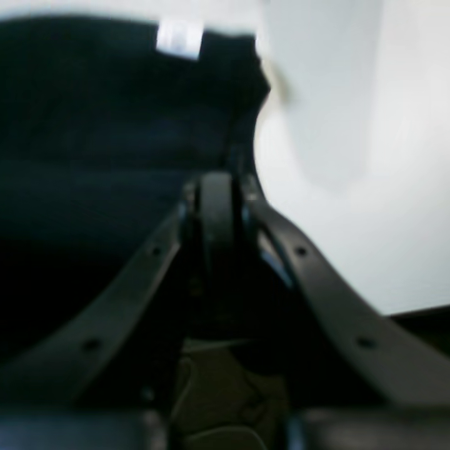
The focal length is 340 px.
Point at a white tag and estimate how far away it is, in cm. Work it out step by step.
Pixel: (180, 38)
Opposite edges: (156, 34), (201, 42)
Span in the image = √((201 − 156)² + (42 − 34)²) = 46 px
Physical span ≈ 3.5 cm
Distance = focal length × physical span ÷ span in the image = 340 × 3.5 ÷ 46 = 25.9 cm
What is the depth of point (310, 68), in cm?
30.1
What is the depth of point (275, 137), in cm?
27.2
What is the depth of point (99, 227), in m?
0.212
